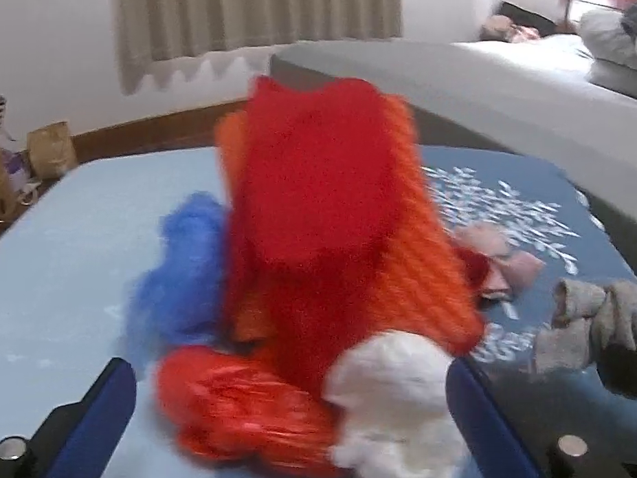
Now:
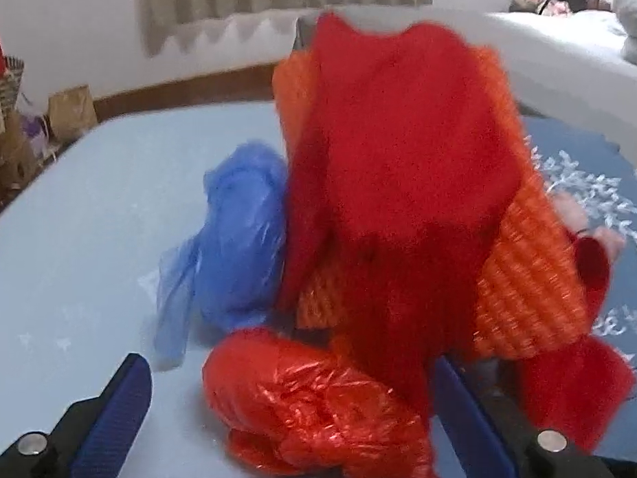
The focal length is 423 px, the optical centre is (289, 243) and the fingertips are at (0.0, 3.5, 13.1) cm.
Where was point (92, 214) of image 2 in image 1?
[68, 248]
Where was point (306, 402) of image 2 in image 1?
[230, 398]
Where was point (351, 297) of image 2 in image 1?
[274, 314]
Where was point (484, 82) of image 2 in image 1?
[387, 129]
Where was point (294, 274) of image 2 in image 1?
[230, 298]
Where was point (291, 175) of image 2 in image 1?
[231, 216]
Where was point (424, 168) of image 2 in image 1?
[326, 206]
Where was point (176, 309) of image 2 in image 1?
[139, 331]
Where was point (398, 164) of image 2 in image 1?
[306, 203]
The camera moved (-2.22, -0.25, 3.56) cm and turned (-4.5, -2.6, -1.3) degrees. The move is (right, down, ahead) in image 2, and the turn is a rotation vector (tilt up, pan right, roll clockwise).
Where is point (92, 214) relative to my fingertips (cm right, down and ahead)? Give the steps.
Match in image 1: (68, 248)
Lens distortion: too large to triangulate
Depth by eye ~ 29.6 cm
Right of the camera ~ -15.0 cm
Down from the camera ~ -2.2 cm
Offset = (right, down, depth) - fingertips = (-15.0, -2.2, 29.6) - (0.0, 3.5, 13.1) = (-15.0, -5.7, 16.5) cm
Between the fingers? no
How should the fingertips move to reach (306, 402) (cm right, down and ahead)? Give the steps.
Match in image 1: (230, 398)
Lens distortion: too large to triangulate
Depth by eye ~ 12.1 cm
Right of the camera ~ 0.5 cm
Down from the camera ~ 4.8 cm
Offset = (right, down, depth) - fingertips = (0.5, 4.8, 12.1) - (0.0, 3.5, 13.1) = (0.5, 1.3, -1.0) cm
Between the fingers? maybe
